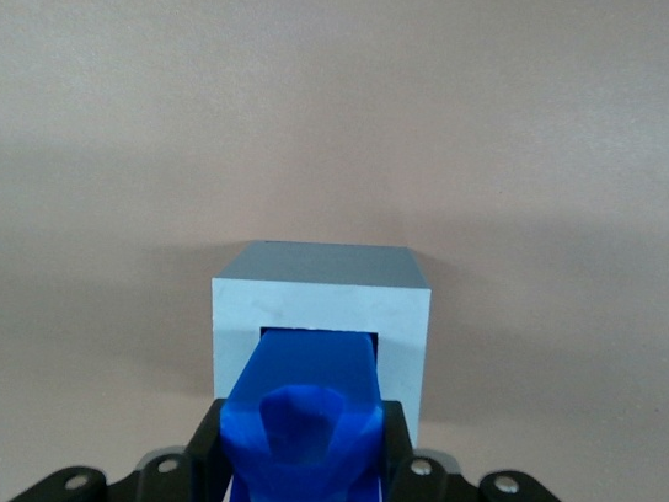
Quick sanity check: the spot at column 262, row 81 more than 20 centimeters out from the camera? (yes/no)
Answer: Yes
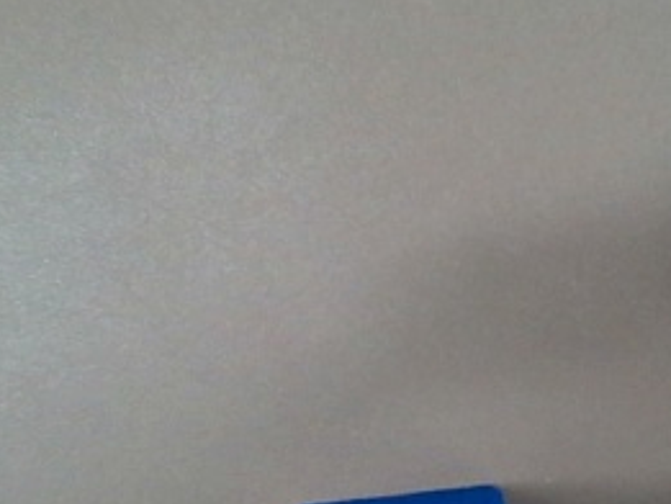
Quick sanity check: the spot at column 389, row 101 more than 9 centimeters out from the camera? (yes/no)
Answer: Yes
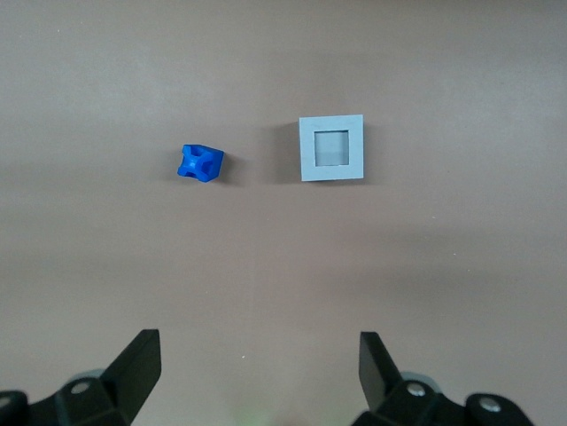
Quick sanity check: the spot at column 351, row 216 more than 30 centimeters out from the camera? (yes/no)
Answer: Yes
